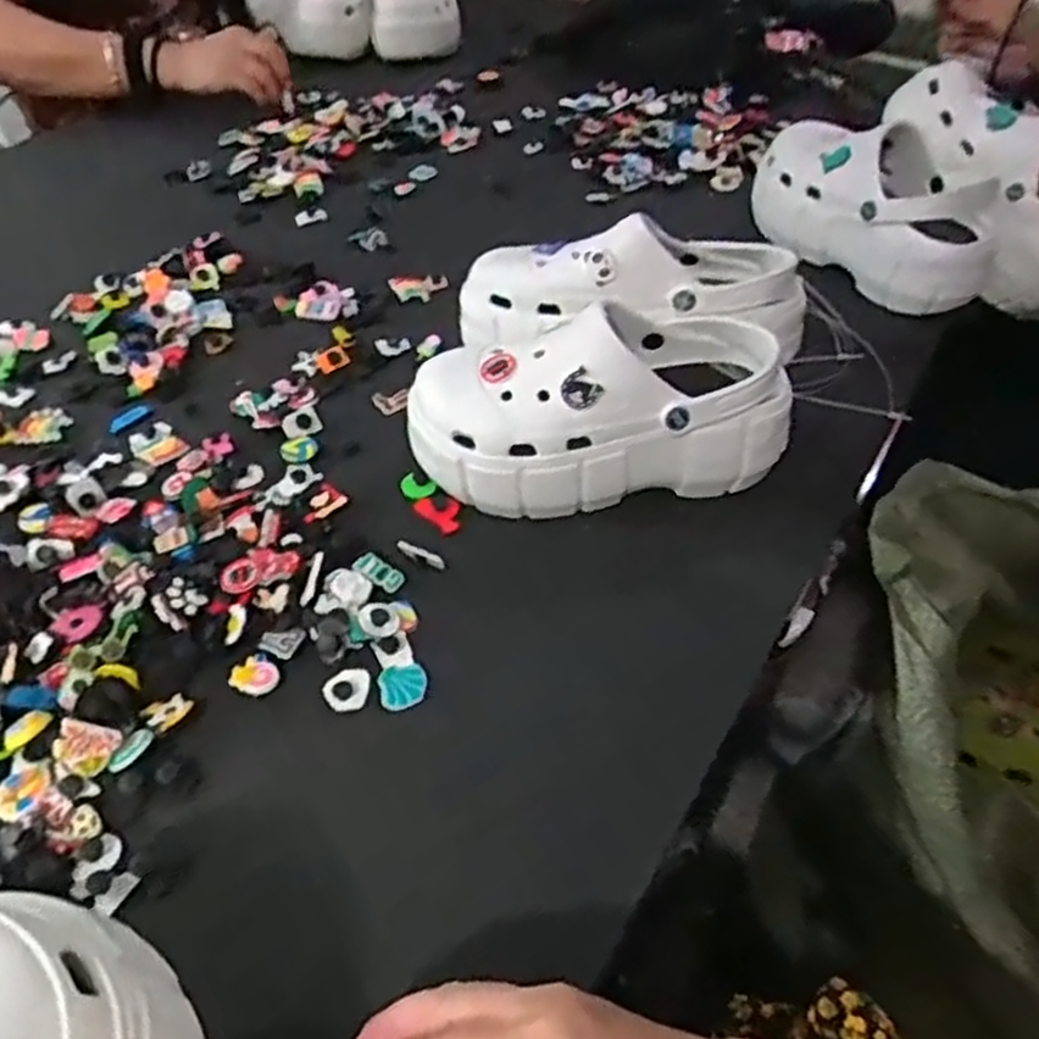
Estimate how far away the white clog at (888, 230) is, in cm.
77.0
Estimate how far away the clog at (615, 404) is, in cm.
55.8
